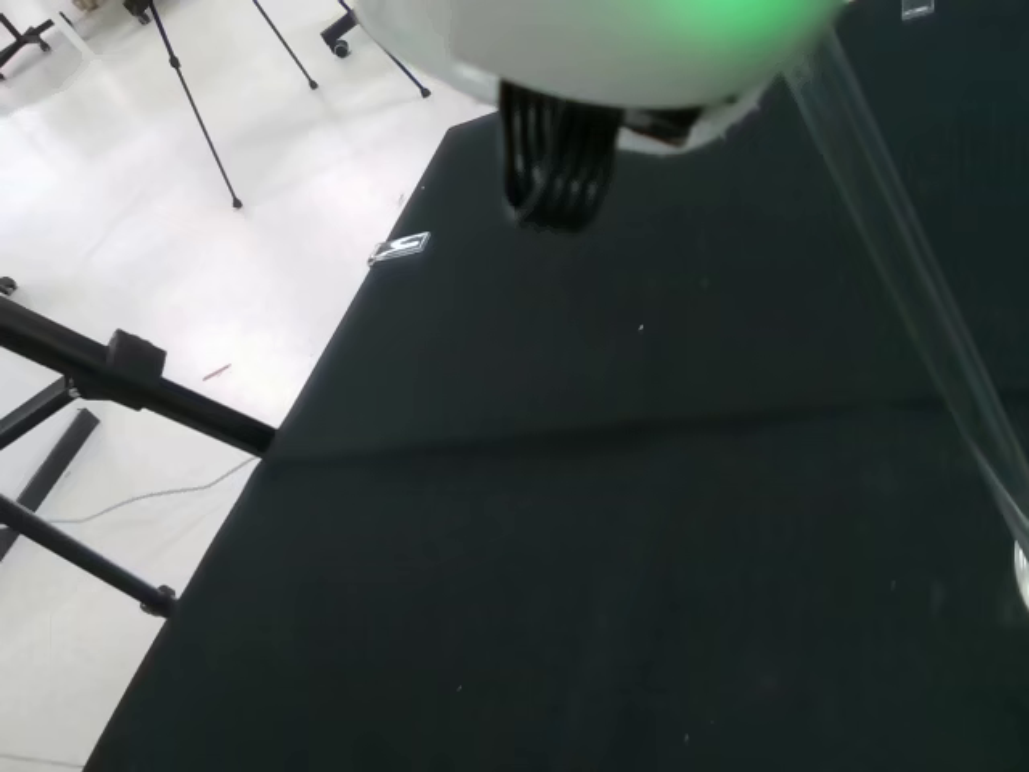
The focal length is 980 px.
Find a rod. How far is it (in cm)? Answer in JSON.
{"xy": [902, 240], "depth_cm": 45.0}
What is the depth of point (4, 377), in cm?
252.0
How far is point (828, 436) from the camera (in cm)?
39.1
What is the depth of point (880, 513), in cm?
35.7
